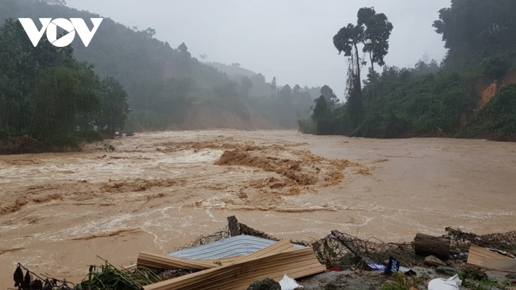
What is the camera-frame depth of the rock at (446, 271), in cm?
339.4
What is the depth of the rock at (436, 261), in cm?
363.5
